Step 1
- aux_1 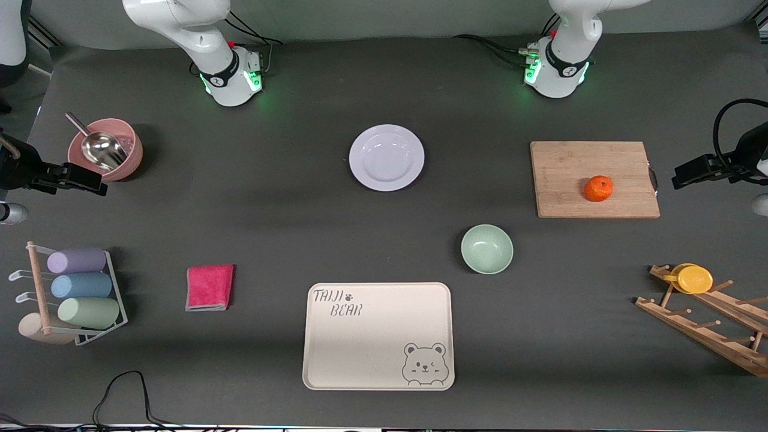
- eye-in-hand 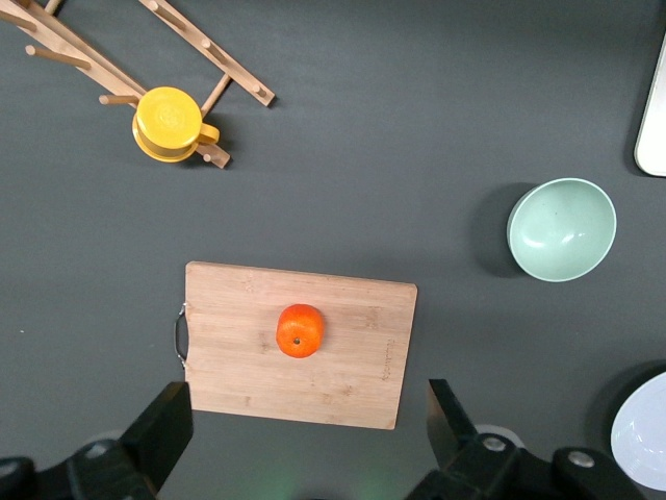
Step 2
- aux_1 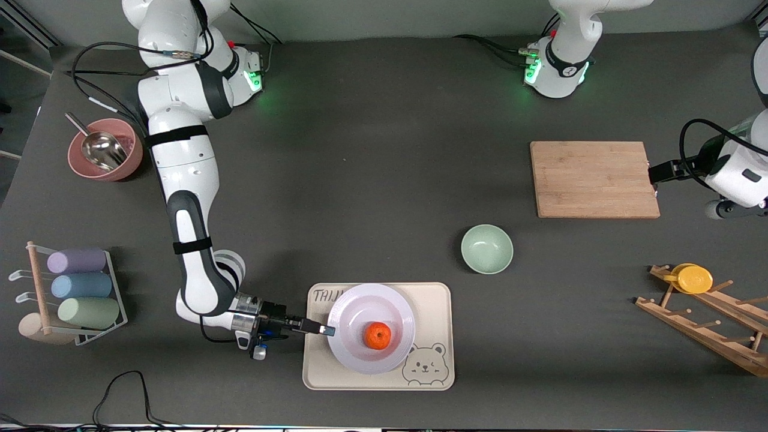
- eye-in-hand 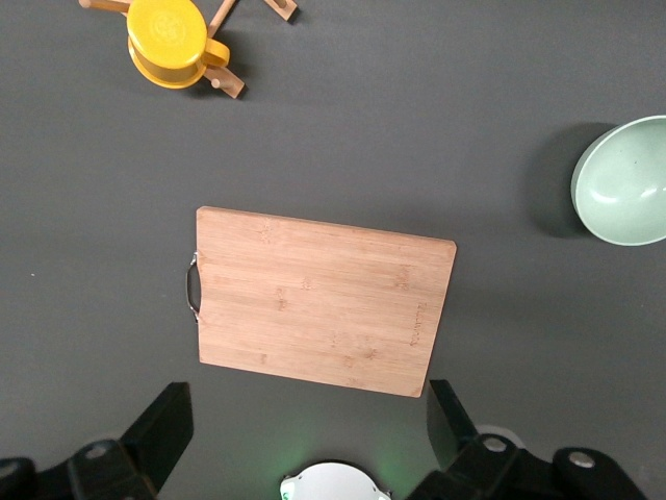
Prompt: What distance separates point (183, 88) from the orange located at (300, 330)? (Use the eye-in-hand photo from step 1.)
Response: 35.4 centimeters

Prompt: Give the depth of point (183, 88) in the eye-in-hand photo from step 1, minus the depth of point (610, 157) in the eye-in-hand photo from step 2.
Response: 7.7 centimeters

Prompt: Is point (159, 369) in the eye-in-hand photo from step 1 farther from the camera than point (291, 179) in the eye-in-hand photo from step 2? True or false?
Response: true

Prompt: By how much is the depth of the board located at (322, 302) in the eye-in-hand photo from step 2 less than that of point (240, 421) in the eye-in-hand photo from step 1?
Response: 10.4 centimeters

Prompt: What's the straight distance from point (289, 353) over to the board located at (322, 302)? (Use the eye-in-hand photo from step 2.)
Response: 9.8 centimeters

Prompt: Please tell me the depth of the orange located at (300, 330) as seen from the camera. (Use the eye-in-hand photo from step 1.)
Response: 53.3 centimeters

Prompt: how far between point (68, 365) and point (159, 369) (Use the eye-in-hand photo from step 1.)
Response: 14.5 centimeters

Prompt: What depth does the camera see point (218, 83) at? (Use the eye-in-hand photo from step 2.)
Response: 41.4 centimeters

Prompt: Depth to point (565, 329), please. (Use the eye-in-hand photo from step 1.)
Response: 59.9 centimeters

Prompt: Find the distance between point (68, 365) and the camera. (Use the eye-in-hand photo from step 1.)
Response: 62.7 centimeters

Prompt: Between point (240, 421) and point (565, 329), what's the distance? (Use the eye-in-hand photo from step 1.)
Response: 52.3 centimeters

